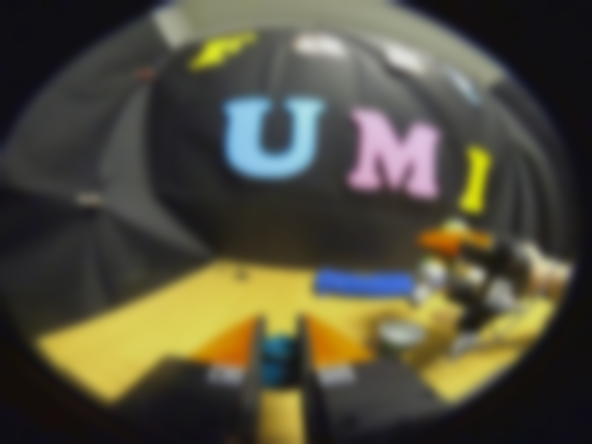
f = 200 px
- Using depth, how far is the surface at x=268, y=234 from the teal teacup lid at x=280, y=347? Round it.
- 57 cm
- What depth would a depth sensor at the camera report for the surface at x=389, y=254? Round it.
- 67 cm
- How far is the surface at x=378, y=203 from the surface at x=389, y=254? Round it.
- 22 cm
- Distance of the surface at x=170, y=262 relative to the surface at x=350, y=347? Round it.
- 76 cm
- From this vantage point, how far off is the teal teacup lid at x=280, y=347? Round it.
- 10 cm
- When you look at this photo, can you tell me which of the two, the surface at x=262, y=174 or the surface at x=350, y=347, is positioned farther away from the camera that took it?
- the surface at x=262, y=174
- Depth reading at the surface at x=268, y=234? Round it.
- 67 cm
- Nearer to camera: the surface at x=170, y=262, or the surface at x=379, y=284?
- the surface at x=379, y=284
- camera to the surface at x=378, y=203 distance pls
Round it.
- 63 cm
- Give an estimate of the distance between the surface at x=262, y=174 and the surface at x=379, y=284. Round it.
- 52 cm
